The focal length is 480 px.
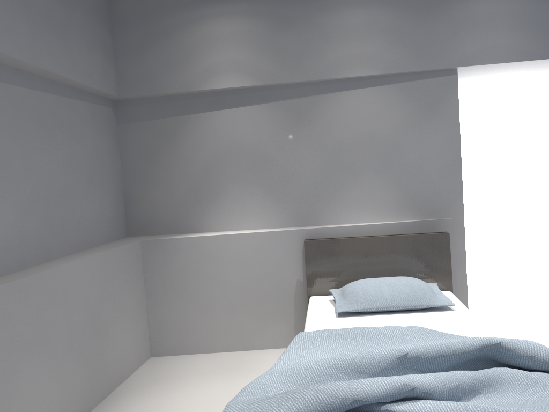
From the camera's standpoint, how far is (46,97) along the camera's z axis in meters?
2.87

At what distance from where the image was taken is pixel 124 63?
12.0 feet

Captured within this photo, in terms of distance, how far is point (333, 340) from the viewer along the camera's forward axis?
234cm

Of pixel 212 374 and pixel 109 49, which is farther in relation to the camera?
pixel 109 49

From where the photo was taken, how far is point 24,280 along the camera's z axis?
2.33 metres

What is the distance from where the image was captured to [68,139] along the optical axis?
309 cm

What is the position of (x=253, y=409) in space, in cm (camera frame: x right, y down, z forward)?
(-7, 69, 161)

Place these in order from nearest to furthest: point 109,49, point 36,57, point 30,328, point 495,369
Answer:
point 495,369
point 30,328
point 36,57
point 109,49

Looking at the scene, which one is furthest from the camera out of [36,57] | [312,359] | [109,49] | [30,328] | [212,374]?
[109,49]

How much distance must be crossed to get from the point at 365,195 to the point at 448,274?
32.3 inches

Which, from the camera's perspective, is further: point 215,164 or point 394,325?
point 215,164

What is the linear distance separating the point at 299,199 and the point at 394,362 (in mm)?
1931

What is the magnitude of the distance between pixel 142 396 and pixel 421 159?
8.29ft

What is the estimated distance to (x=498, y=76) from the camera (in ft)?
13.0

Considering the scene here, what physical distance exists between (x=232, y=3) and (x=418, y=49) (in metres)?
1.41

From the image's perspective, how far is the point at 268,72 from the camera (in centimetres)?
357

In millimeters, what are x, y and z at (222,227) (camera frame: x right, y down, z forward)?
(-411, 168, 3773)

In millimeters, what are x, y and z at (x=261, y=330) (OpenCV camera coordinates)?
(-100, 942, 3608)

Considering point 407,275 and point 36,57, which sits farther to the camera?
point 407,275

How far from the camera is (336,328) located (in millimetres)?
2701

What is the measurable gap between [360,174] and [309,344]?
165cm

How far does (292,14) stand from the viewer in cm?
352

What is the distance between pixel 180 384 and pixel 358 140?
2133 millimetres
